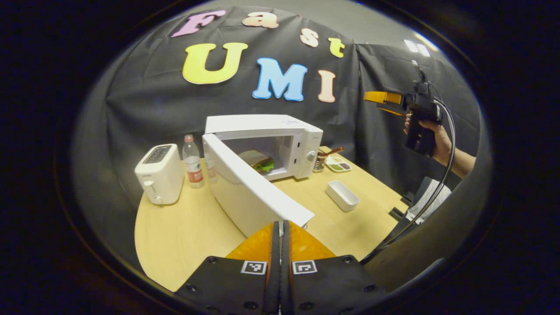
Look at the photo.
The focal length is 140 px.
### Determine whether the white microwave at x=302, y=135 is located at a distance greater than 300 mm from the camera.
yes

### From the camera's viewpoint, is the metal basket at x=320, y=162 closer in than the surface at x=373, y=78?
yes

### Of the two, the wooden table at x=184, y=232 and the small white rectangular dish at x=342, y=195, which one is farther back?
small white rectangular dish

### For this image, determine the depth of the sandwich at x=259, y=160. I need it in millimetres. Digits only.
599

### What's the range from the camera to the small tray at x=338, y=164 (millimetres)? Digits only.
828

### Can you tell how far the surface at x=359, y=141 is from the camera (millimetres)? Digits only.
1130

